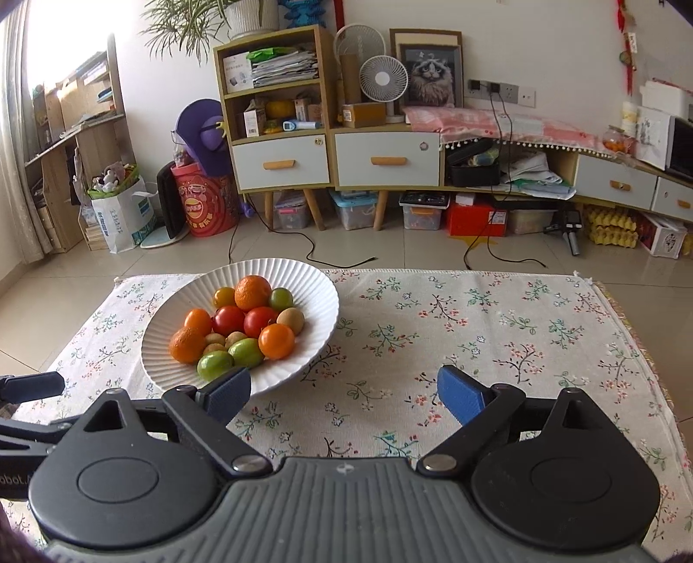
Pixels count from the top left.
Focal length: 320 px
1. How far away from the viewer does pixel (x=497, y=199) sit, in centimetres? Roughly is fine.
Somewhere near 103 centimetres.
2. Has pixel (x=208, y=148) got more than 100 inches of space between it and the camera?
No
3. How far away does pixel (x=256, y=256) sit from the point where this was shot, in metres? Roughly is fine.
It's roughly 1.14 metres from the lens.
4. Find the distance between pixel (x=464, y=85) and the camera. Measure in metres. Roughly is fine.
The camera is 1.02 metres from pixel (x=464, y=85).
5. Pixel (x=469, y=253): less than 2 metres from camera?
Yes
